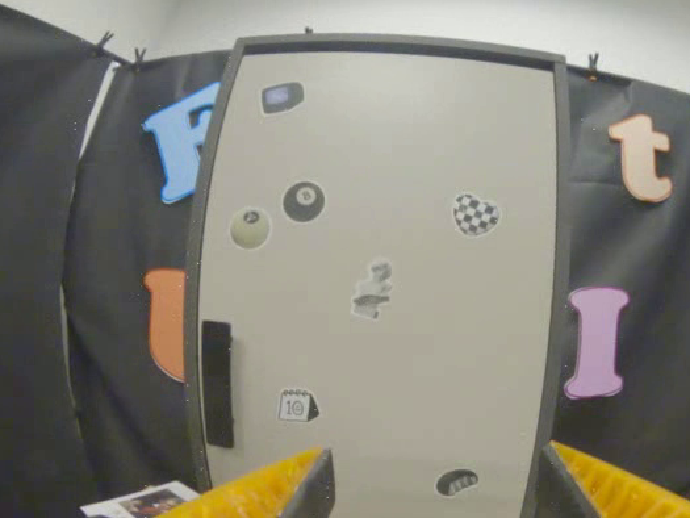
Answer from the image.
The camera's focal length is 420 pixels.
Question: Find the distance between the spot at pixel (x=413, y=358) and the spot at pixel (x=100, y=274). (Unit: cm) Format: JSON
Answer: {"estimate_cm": 106.6}

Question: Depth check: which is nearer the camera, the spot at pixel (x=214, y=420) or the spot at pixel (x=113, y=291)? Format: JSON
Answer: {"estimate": "spot at pixel (x=214, y=420)"}

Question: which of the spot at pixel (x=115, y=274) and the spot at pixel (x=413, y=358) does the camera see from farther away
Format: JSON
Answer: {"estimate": "spot at pixel (x=115, y=274)"}

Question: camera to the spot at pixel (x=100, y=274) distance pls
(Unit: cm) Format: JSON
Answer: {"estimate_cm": 109.7}

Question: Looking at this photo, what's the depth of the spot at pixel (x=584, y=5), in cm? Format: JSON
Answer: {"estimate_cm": 110.2}

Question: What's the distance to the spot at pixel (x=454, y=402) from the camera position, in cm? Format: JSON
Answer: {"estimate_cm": 38.0}

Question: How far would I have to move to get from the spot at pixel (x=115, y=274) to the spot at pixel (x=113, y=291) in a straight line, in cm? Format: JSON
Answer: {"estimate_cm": 5.5}

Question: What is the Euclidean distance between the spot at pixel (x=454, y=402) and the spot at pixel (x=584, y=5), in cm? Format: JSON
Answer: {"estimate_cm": 162.9}

